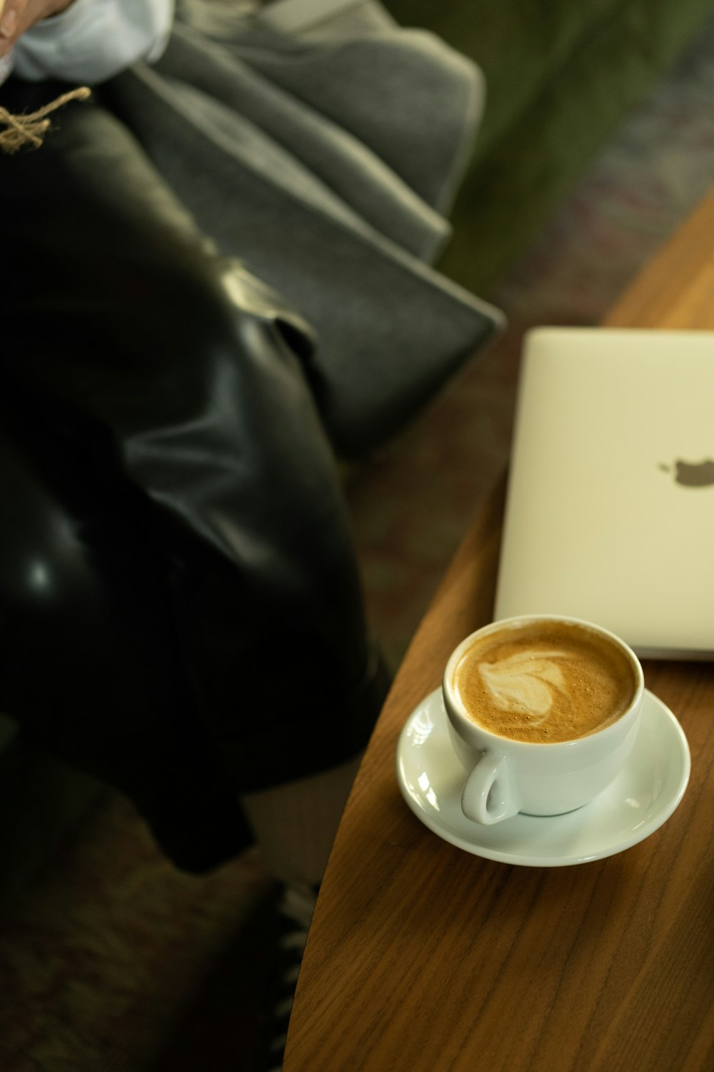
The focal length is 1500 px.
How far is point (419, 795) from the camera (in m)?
0.80
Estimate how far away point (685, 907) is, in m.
0.75
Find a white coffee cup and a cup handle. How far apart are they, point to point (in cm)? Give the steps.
White coffee cup: at (537, 760), depth: about 74.4 cm
Cup handle: at (489, 791), depth: about 75.5 cm
Gap across the image: about 2.9 cm
Depth gap = 75.5 - 74.4 = 1.1 cm
Straight-line distance = sqrt(gap across the image^2 + depth gap^2) = sqrt(2.9^2 + 1.1^2) = 3.1 cm
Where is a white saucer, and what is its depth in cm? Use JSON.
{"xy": [549, 833], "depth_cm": 77.7}
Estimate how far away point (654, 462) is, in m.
0.96
